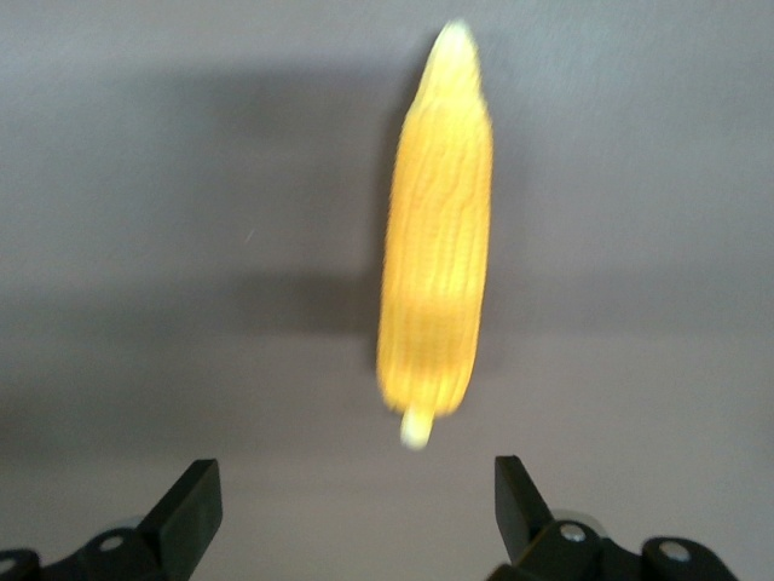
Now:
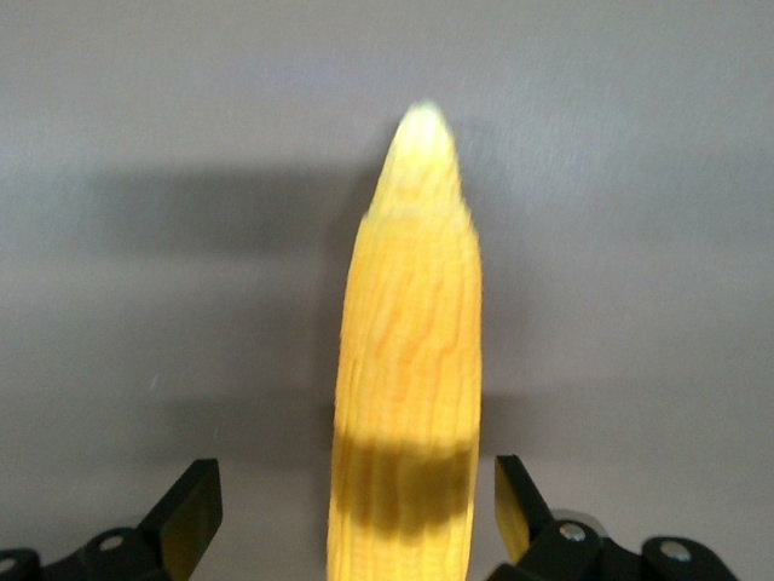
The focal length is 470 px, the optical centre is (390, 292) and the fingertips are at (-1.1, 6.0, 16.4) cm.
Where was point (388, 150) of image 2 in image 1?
[428, 57]
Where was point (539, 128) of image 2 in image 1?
[542, 38]
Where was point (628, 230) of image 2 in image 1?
[606, 120]
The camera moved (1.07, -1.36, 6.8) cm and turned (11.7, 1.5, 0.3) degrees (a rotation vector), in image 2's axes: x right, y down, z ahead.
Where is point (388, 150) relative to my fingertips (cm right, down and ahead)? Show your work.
Match in image 1: (428, 57)
Lens distortion: small
With the camera's turn undone = (428, 57) rotated by (-11.7, -1.5, -0.3) degrees = (412, 167)
Disparity in x = 412 - 388 = 24 px
Pixels from centre = 412 - 390 = 22 px
Depth = (focal length * move right - pixels from centre * move ahead) / disparity = (470 * 1.07 - 22 * 6.8) / 24 = (502.9 - 149.6) / 24 = 353.3 / 24 = 14.7 cm
Right of the camera = (x - centre x) * depth / focal length = (388 - 390) * 14.7 / 470 = -0.1 cm
Down from the camera = (y - centre y) * depth / focal length = (150 - 292) * 14.7 / 470 = -4.4 cm
Offset = (right, down, depth) - fingertips = (-0.1, -4.4, 14.7) - (-1.1, 6.0, 16.4) = (1.0, -10.4, -1.7) cm
Would closing now pinch that exact spot? no
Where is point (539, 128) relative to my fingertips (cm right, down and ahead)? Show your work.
Match in image 1: (542, 38)
Lens distortion: small, but the shift is too small to rely on once the turn is undone
Depth by eye ≈ 15.8 cm
Right of the camera = (x - centre x) * depth / focal length = (539 - 390) * 15.8 / 470 = 5.0 cm
Down from the camera = (y - centre y) * depth / focal length = (128 - 292) * 15.8 / 470 = -5.5 cm
Offset = (right, down, depth) - fingertips = (5.0, -5.5, 15.8) - (-1.1, 6.0, 16.4) = (6.1, -11.5, -0.6) cm
Would closing now pinch that exact spot? no
